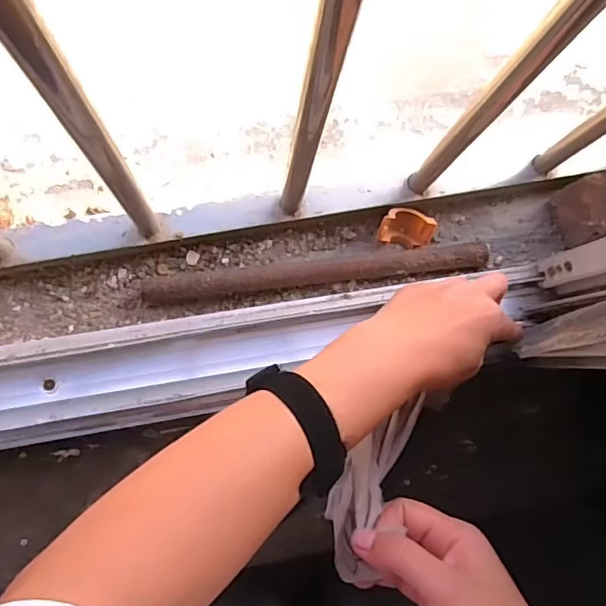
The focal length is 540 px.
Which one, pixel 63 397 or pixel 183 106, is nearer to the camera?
pixel 63 397

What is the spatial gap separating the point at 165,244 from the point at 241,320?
0.094 metres

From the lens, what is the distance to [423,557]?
321 mm

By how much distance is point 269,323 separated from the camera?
45.2cm

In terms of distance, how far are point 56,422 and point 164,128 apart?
10.66 inches

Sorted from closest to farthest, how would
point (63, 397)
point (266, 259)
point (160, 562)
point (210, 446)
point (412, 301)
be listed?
point (160, 562)
point (210, 446)
point (412, 301)
point (63, 397)
point (266, 259)

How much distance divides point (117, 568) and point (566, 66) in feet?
1.918

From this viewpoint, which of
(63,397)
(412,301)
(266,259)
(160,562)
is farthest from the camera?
(266,259)

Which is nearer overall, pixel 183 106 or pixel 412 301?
pixel 412 301

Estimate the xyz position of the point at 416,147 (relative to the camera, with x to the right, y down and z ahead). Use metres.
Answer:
(0.107, -0.147, 0.507)

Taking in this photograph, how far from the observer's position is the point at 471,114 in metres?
0.359

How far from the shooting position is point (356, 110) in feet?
1.677

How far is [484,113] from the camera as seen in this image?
346 mm

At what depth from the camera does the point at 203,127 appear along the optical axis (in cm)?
49.3

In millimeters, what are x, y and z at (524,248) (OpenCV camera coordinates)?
(208, -51, 505)

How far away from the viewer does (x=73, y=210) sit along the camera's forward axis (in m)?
0.472

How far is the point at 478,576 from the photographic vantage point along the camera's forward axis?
312mm

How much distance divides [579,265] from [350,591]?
1.466 ft

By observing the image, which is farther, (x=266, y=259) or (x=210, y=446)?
(x=266, y=259)

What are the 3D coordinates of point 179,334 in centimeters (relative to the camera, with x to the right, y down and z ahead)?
(-10.3, 2.6, 44.8)

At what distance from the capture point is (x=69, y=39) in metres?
0.459

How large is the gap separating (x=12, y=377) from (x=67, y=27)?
0.975 feet

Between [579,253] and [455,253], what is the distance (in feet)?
0.320
